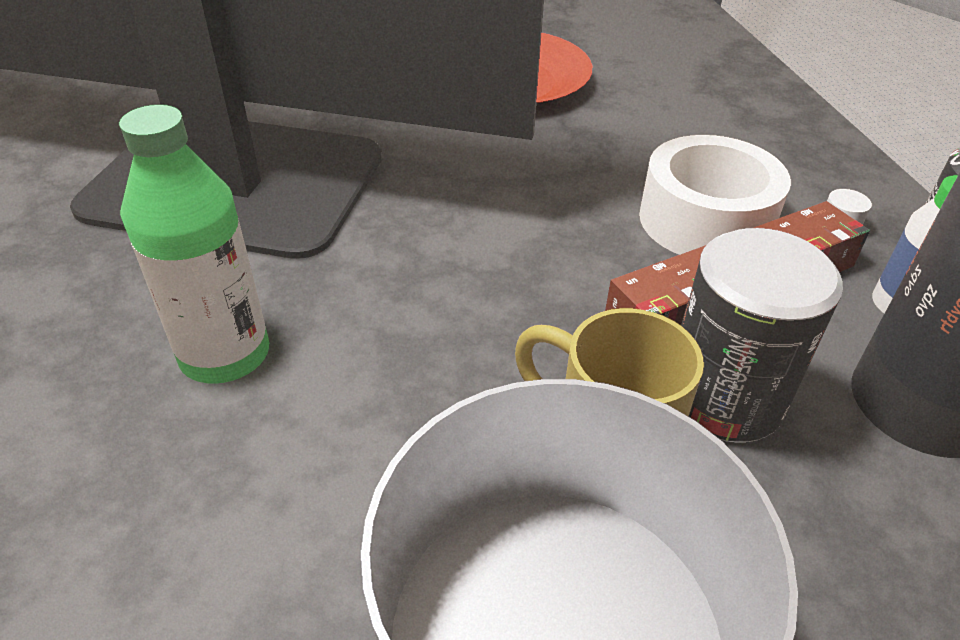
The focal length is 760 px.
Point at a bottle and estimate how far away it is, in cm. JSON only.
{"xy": [191, 250], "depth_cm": 41.0}
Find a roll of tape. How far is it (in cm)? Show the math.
Location: (713, 176)
Endpoints: (640, 209), (777, 160)
Apparent span = sqrt((777 - 640)^2 + (209 - 160)^2) = 145 px
Real span: about 11.3 cm
Distance = focal length * real span / apparent span = 760 * 11.3 / 145 = 59.2 cm
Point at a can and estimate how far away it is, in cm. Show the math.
Location: (756, 327)
Endpoints: (687, 305), (809, 362)
Apparent span = sqrt((809 - 687)^2 + (362 - 305)^2) = 135 px
Real span: about 7.1 cm
Distance = focal length * real span / apparent span = 760 * 7.1 / 135 = 40.0 cm
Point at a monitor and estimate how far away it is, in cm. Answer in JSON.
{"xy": [291, 67], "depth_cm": 55.2}
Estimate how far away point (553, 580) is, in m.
0.385
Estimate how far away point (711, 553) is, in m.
0.365
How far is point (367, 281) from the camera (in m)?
0.555
